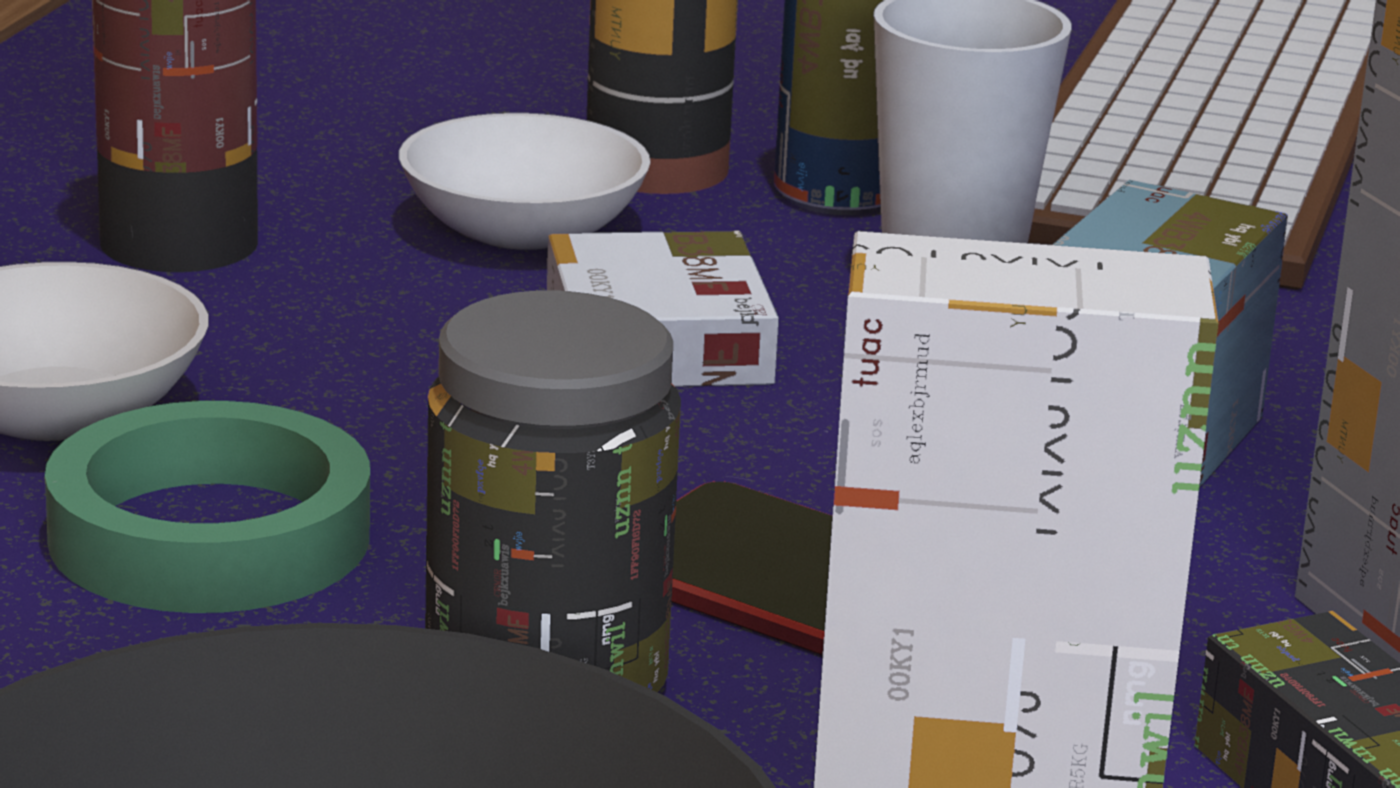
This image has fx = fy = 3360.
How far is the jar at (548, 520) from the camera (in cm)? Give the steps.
Physical size ≈ 10.3 cm
Edges: (542, 648), (559, 291)
Size in pixels = √((559 - 542)² + (648 - 291)²) = 357 px
Depth = focal length × physical size / size in pixels = 3360 × 10.3 / 357 = 96.9 cm
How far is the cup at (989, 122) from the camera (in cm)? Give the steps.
Physical size ≈ 6.3 cm
Edges: (878, 122), (1051, 122)
Size in pixels = 1051 - 878 = 173 px
Depth = focal length × physical size / size in pixels = 3360 × 6.3 / 173 = 122.4 cm
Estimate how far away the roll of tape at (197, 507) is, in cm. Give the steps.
Physical size ≈ 9.9 cm
Edges: (46, 507), (369, 507)
Size in pixels = 369 - 46 = 323 px
Depth = focal length × physical size / size in pixels = 3360 × 9.9 / 323 = 103.0 cm
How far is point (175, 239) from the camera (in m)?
1.25
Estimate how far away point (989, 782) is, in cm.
84.3
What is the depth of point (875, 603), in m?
0.82
